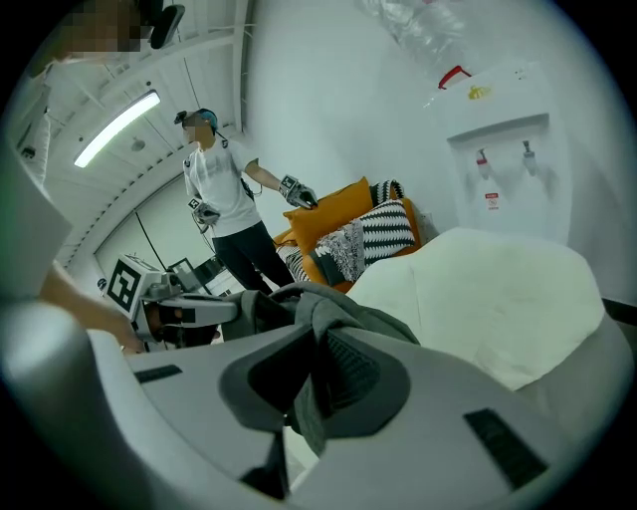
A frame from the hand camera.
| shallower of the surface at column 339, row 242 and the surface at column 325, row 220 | the surface at column 339, row 242 |
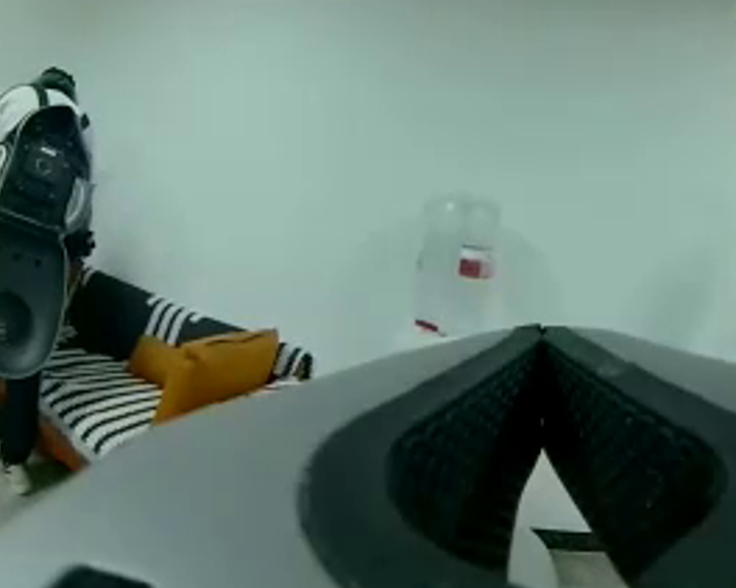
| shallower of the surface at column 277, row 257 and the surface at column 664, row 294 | the surface at column 664, row 294 |
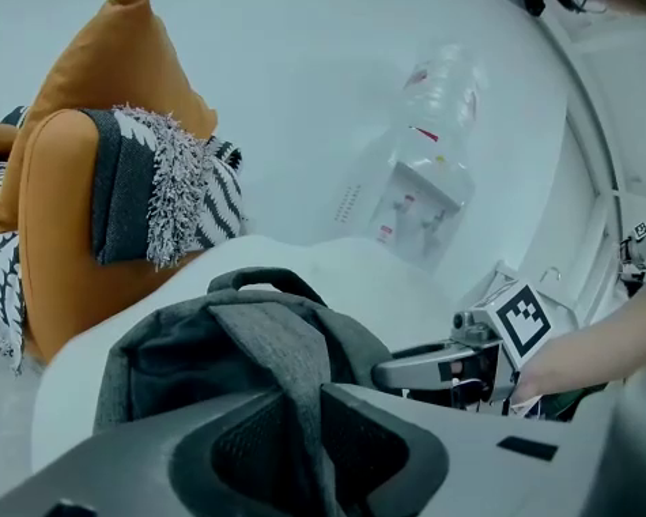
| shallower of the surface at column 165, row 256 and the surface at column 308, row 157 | the surface at column 165, row 256 |
